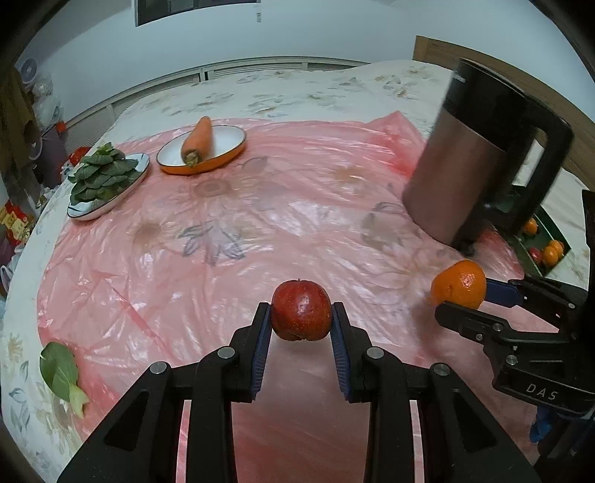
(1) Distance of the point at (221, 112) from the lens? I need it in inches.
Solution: Roughly 20.6in.
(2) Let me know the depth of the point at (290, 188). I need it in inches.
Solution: I'd estimate 11.6in.
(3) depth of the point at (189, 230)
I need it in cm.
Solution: Depth: 23.8cm.
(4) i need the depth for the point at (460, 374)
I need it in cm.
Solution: I'd estimate 13.9cm.
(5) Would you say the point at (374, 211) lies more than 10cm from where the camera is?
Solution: yes
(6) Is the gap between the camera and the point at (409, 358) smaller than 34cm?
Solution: yes
